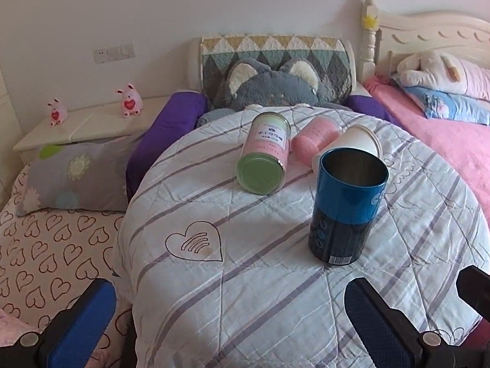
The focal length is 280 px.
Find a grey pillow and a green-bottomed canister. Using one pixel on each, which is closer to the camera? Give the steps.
Grey pillow: pixel (73, 179), depth ≈ 102.0 cm
Green-bottomed canister: pixel (263, 152), depth ≈ 33.8 cm
Depths: 33.8 < 102.0
Closer: green-bottomed canister
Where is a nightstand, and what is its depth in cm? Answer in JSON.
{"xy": [86, 125], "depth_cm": 127.7}
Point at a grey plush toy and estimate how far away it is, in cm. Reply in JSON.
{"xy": [270, 87], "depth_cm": 99.9}
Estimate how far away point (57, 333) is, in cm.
6.9
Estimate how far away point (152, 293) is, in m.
0.279
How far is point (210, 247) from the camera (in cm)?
30.8
